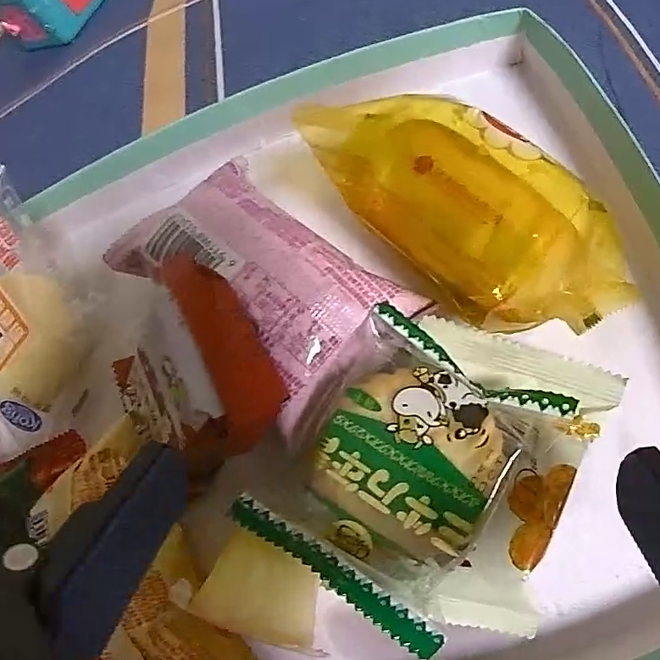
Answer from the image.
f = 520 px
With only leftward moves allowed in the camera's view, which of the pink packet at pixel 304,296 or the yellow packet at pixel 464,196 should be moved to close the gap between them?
the yellow packet
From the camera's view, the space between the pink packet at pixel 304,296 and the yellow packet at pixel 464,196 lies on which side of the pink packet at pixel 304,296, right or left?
right
